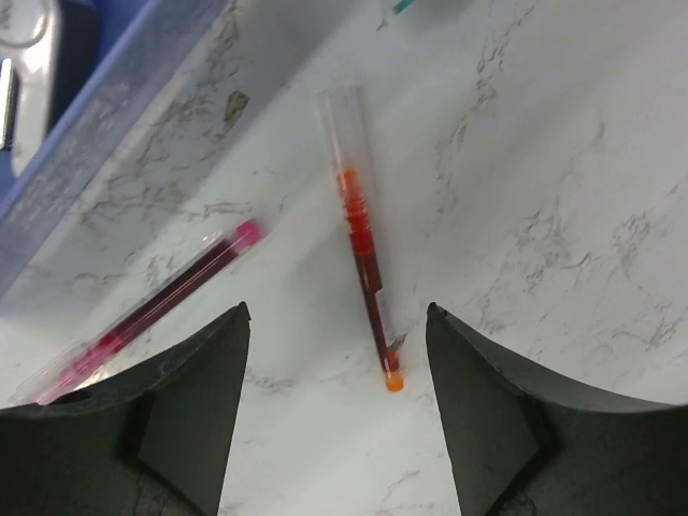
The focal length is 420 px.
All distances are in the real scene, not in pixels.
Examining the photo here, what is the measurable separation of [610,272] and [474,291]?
2.69 inches

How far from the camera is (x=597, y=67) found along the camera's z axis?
165mm

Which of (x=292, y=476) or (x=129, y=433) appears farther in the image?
(x=292, y=476)

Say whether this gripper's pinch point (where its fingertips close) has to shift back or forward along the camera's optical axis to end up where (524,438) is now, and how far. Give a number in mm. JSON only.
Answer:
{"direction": "back", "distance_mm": 78}

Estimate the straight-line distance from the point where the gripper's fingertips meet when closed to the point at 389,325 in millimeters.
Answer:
59

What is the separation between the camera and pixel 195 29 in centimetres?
14.6

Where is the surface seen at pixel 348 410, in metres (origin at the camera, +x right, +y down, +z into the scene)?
(0.004, 0.079, 0.219)

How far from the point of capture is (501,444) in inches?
3.19

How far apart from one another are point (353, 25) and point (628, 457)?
15.1 centimetres

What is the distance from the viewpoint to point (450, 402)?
11.7 centimetres

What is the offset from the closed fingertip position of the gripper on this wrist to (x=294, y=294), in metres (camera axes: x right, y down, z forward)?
(-0.020, -0.005, 0.041)

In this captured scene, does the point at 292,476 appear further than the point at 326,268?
Yes

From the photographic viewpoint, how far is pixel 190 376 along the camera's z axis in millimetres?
92

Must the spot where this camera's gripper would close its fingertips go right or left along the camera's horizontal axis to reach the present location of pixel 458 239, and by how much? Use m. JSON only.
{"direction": "right", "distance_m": 0.054}

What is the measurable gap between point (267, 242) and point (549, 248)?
0.425 feet

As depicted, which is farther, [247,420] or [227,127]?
[247,420]

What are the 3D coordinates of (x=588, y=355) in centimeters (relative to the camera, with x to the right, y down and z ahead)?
(13.1, 5.1, 22.2)

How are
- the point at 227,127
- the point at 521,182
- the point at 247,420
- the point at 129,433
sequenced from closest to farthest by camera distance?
1. the point at 129,433
2. the point at 227,127
3. the point at 521,182
4. the point at 247,420

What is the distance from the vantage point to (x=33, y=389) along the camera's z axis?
19.5 centimetres

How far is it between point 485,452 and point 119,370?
6.76 inches

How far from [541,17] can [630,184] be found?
0.08m

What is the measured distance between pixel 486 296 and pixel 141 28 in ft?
0.56

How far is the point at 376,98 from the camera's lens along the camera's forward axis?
0.529 feet

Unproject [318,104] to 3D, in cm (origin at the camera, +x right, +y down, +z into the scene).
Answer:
(-0.9, -5.9, 16.0)

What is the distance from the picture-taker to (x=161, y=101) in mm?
154

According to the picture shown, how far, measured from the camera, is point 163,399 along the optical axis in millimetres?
79

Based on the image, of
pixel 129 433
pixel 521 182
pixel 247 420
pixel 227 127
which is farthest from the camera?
pixel 247 420
